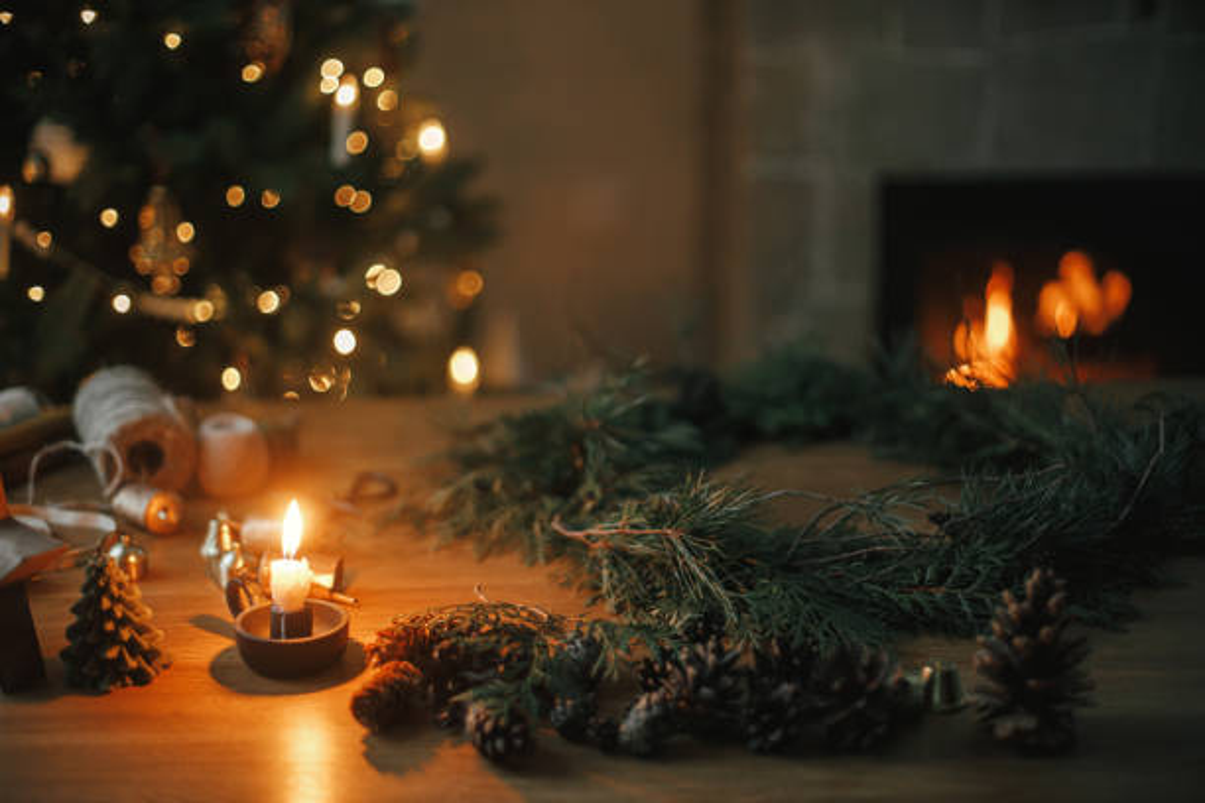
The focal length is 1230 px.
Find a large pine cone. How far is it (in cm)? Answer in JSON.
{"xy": [1032, 670], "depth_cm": 58.7}
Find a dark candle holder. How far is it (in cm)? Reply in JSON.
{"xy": [292, 648], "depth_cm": 63.9}
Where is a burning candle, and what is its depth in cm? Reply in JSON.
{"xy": [290, 567], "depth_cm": 63.8}
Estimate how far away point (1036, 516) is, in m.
0.719
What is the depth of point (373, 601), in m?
0.740
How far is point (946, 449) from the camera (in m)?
0.935
